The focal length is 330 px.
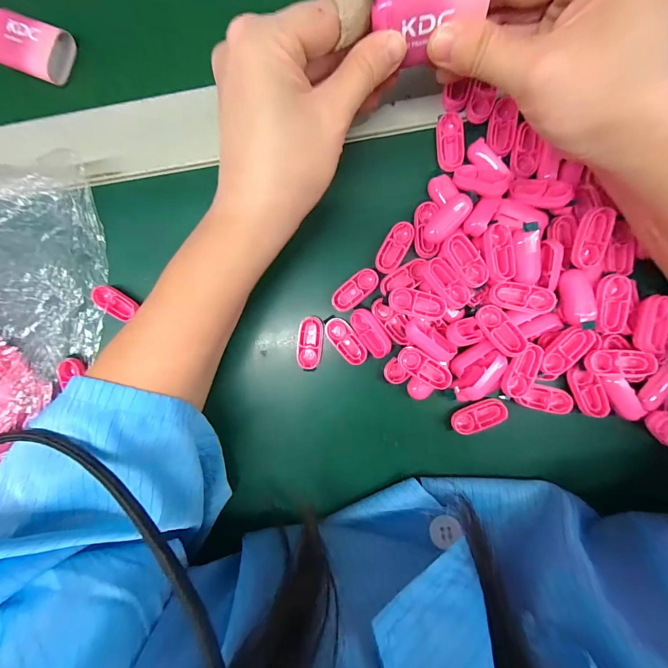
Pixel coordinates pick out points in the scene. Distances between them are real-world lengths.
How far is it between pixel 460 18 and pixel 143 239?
0.806 ft

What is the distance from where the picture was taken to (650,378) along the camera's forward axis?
0.687ft

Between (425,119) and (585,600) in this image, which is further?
(425,119)

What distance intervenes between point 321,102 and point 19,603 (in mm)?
239

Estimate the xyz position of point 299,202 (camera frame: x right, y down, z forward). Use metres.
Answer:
(-0.017, -0.063, 0.153)

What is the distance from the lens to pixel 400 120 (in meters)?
0.212

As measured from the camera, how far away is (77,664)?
0.398 feet

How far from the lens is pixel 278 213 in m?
0.149

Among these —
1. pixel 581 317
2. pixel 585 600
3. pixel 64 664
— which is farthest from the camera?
pixel 581 317

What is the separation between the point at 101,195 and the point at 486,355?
277 millimetres

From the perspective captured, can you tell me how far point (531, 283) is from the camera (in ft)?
0.652

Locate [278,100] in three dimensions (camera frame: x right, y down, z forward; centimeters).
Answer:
(-2.4, -9.9, 13.5)

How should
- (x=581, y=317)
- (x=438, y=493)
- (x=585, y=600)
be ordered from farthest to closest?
(x=438, y=493) → (x=581, y=317) → (x=585, y=600)

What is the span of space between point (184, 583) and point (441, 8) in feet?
0.831

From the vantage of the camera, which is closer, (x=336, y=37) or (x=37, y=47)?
(x=336, y=37)

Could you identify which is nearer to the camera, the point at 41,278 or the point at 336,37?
the point at 336,37

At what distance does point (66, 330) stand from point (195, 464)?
140 millimetres

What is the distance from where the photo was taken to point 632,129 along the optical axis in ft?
0.458

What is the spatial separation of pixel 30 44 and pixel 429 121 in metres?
0.272

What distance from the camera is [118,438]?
15.6 cm

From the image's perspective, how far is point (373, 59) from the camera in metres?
0.150

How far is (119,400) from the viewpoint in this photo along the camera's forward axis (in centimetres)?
15.8

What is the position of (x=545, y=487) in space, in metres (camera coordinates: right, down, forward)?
(0.131, 0.095, 0.214)
